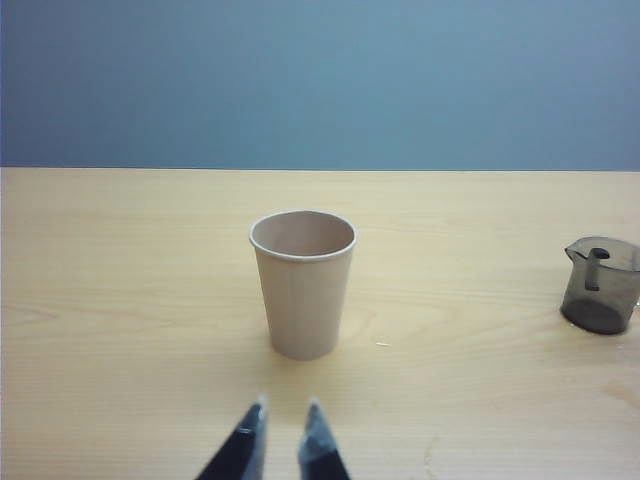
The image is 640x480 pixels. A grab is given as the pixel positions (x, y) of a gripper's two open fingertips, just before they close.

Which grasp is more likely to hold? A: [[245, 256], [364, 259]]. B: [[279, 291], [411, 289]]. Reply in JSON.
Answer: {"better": "A", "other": "finger_hits_object"}

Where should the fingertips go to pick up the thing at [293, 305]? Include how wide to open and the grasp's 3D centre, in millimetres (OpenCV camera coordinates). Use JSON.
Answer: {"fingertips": [[240, 267], [365, 265]], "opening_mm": 90, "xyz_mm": [-18, 18, 327]}

